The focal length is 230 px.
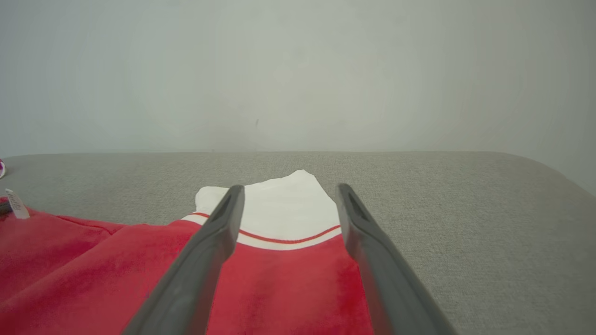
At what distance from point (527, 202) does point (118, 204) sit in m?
0.43

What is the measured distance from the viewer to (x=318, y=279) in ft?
0.49

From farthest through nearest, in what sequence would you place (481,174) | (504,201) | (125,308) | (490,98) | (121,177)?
(490,98)
(121,177)
(481,174)
(504,201)
(125,308)

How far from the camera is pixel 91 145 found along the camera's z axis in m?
0.58

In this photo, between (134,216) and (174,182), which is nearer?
(134,216)

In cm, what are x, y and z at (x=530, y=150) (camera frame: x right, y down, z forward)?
(47.8, -7.2, 44.8)

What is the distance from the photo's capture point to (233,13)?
38.7 centimetres

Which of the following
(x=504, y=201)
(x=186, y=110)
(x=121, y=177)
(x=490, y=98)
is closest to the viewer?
(x=504, y=201)

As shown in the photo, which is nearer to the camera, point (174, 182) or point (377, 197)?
point (377, 197)

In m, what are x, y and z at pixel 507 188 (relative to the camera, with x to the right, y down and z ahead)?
(0.227, 0.004, 0.240)

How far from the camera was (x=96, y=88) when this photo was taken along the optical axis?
0.49 m

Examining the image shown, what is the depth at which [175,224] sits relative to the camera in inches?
7.33

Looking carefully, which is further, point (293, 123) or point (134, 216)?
point (293, 123)

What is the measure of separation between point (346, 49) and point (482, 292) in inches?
15.88

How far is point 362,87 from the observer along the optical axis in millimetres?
429

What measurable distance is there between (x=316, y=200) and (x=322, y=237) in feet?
0.17

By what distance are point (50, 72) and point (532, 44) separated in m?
0.97

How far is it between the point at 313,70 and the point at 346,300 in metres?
0.41

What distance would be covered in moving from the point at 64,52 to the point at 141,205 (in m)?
0.50

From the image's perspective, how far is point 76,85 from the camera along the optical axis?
49.1cm

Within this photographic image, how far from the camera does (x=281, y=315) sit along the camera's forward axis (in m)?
0.13

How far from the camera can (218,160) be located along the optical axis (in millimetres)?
329

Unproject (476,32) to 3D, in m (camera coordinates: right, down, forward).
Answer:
(0.293, -0.252, 0.359)
